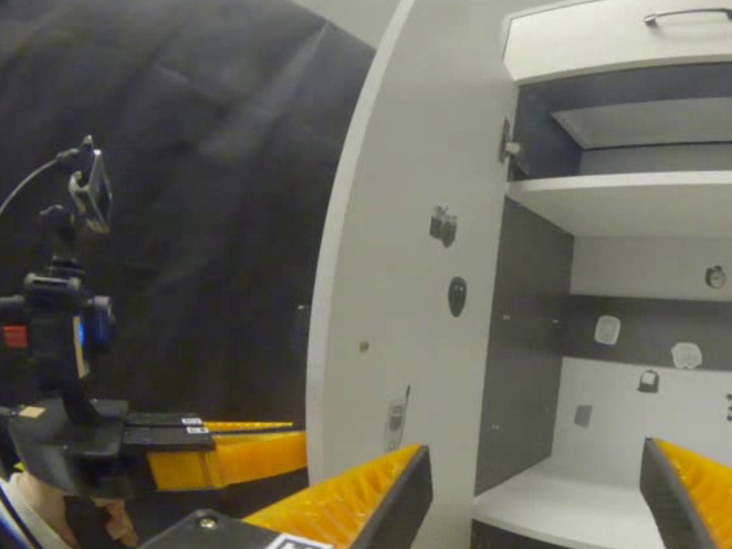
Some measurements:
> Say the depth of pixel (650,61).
29.1 centimeters
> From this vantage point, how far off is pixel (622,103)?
42.2 centimeters
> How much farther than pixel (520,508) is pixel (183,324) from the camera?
28.4 centimeters
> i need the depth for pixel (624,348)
52.8 centimeters
